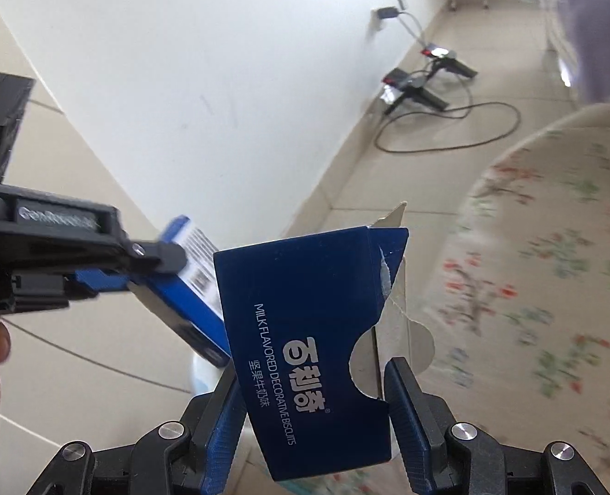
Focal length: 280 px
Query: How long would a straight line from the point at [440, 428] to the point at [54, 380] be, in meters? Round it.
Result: Straight line: 0.35 meters.
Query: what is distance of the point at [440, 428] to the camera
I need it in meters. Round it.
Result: I'd say 0.07 meters.
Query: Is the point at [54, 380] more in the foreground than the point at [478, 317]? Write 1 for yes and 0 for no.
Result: 0
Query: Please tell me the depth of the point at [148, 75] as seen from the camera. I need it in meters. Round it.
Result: I'd say 0.41 meters.
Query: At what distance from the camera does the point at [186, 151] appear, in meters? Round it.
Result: It's roughly 0.50 meters from the lens.
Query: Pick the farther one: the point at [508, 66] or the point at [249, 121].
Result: The farther one is the point at [508, 66].
